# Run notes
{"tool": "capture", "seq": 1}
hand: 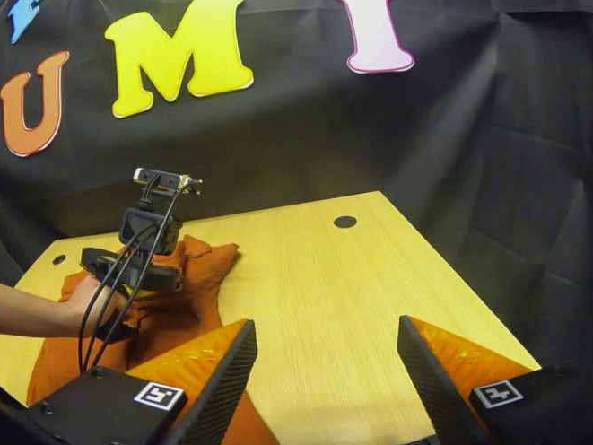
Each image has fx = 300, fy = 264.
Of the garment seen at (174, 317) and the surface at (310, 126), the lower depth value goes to the garment seen at (174, 317).
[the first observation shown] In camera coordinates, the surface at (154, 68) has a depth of 513 mm.
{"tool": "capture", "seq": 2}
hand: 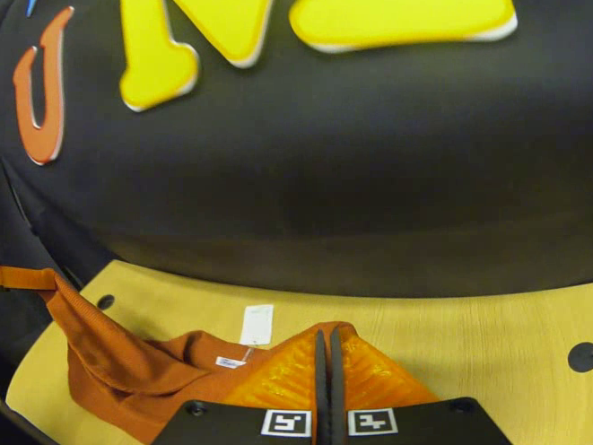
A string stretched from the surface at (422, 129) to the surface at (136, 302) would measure 606 mm.
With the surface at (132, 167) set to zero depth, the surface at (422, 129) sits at -148 mm.
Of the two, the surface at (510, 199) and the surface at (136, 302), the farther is the surface at (136, 302).
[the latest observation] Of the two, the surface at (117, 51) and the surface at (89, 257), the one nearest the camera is the surface at (117, 51).
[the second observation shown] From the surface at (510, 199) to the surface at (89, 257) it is 888 mm.
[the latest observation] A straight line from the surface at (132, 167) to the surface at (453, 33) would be 377 mm long.
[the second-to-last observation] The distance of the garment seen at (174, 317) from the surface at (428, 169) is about 724 mm.
